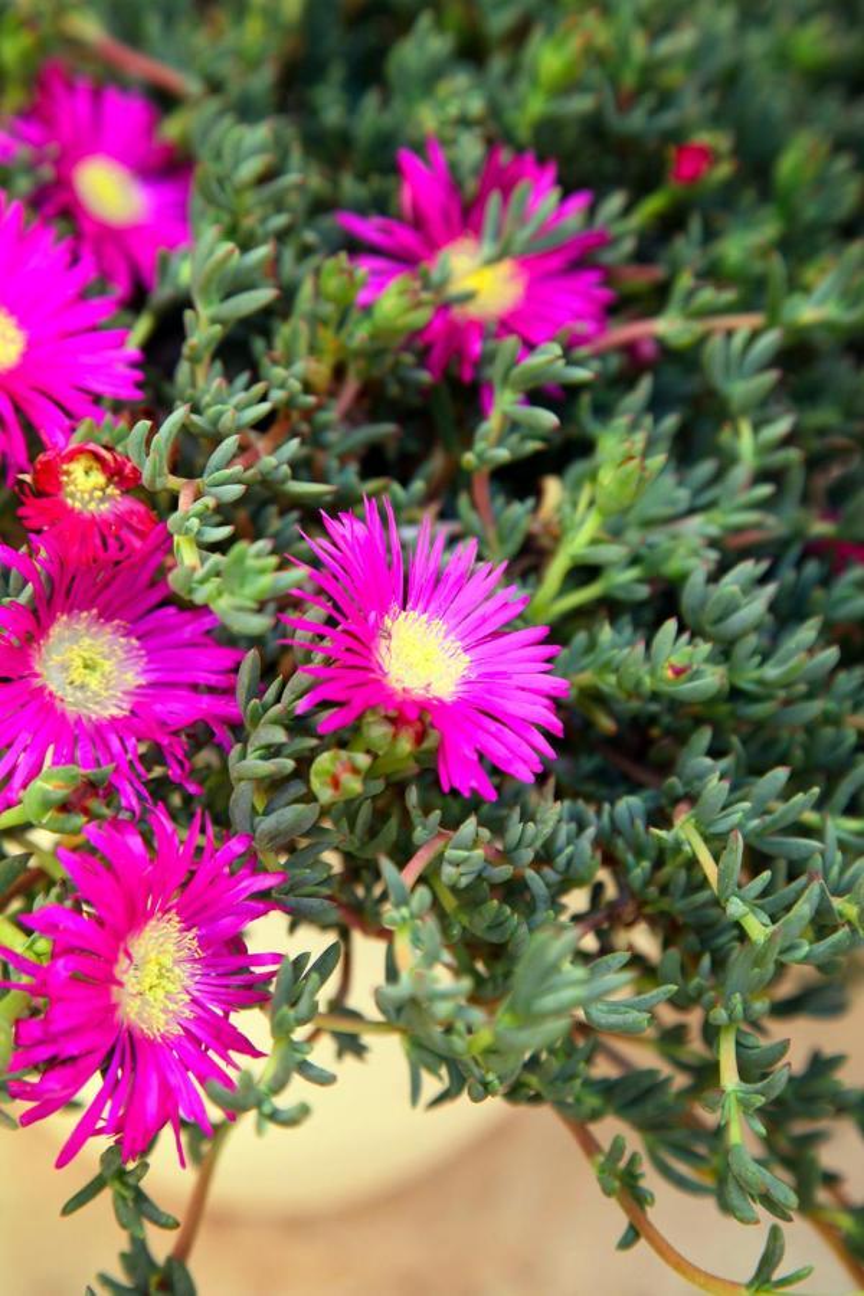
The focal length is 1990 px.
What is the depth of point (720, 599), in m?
0.289
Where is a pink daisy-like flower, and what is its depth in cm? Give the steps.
Location: (428, 647)
Edge pixels: (307, 537), (549, 756)
Apparent span = √((549 - 307)² + (756 - 537)²) = 326 px
Actual span ≈ 4.3 cm
Distance = focal length · actual span / apparent span = 1990 · 4.3 / 326 = 26.2 cm
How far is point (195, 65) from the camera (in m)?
0.359
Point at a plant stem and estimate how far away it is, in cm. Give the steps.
Location: (667, 324)
Edge pixels: (585, 347), (763, 316)
Apparent span = √((763 - 585)² + (347 - 316)²) = 181 px
Actual span ≈ 3.0 cm
Distance = focal length · actual span / apparent span = 1990 · 3.0 / 181 = 33.0 cm
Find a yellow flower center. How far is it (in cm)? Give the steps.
Location: (157, 977)
Edge pixels: (149, 1037), (169, 913)
Apparent span = √((169 - 149)² + (1037 - 913)²) = 126 px
Actual span ≈ 1.6 cm
Distance = focal length · actual span / apparent span = 1990 · 1.6 / 126 = 25.3 cm
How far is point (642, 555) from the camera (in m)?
0.302
